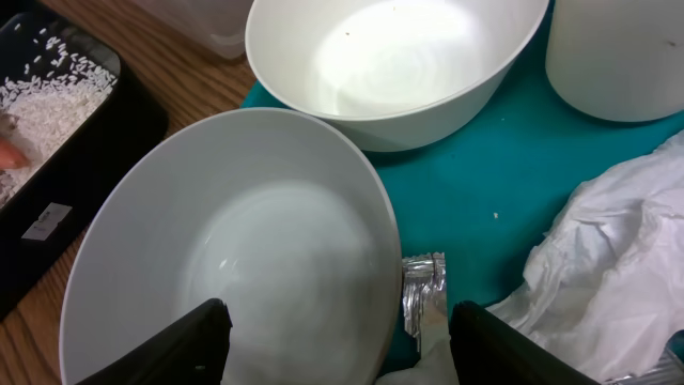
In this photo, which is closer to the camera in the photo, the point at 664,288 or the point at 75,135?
the point at 664,288

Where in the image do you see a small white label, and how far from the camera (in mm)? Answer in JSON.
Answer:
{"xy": [48, 222], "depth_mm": 178}

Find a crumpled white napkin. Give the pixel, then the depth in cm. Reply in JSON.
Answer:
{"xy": [599, 246], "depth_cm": 9.3}

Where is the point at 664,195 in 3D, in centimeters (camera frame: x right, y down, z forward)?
(9.6, 0.1, 10.1)

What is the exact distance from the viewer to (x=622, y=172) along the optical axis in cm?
11.3

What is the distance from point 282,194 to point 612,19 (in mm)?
133

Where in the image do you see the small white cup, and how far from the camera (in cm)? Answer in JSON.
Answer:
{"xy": [631, 54], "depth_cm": 10.7}

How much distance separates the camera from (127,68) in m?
0.18

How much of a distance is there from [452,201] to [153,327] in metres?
0.13

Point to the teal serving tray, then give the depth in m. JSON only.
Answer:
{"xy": [502, 160], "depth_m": 0.148}

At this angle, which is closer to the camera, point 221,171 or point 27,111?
point 221,171

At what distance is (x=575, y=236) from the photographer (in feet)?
0.33

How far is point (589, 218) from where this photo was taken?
10.4cm

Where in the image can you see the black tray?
(64, 139)

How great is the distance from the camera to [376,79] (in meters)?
0.18

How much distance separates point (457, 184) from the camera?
14.9cm

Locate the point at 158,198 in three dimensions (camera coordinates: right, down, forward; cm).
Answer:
(-7.6, 0.3, 14.5)

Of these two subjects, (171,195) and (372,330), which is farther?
(171,195)

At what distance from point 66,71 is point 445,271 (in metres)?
0.30

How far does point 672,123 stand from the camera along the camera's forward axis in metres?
0.14

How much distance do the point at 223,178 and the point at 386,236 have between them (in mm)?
84

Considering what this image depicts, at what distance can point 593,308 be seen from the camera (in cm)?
8.4
